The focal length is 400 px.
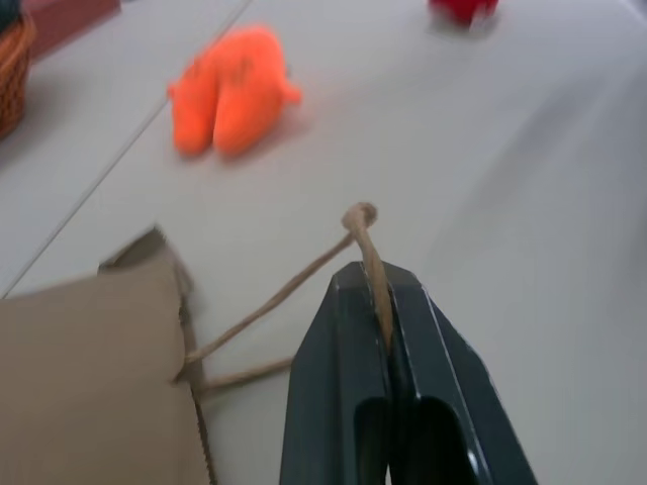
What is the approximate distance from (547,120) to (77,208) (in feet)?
1.005

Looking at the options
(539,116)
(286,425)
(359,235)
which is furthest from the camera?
(539,116)

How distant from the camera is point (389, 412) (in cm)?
5.9

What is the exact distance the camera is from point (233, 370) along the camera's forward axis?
15.6 centimetres

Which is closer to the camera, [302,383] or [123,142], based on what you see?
[302,383]

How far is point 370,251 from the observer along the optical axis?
0.258ft

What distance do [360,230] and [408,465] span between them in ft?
0.143

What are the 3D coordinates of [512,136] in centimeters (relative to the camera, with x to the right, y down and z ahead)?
(11.1, -6.4, 23.1)

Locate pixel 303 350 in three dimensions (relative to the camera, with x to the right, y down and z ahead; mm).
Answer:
(-3, 18, 68)

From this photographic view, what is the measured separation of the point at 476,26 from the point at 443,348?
13.29 inches

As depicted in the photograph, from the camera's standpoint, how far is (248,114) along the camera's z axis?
0.251 m

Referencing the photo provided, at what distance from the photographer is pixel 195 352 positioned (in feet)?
0.539

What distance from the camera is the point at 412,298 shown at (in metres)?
0.071

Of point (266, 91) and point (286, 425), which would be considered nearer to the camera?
point (286, 425)

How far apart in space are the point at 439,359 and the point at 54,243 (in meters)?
0.268

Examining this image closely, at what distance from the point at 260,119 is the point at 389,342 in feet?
0.717

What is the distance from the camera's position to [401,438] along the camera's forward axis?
61 millimetres

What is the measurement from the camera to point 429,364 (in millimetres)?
61

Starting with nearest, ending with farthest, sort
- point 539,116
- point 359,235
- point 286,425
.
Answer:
1. point 286,425
2. point 359,235
3. point 539,116

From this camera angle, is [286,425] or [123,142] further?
[123,142]

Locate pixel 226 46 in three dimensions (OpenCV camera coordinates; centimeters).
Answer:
(-6.2, -13.1, 26.0)

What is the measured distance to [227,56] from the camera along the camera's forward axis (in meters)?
0.257
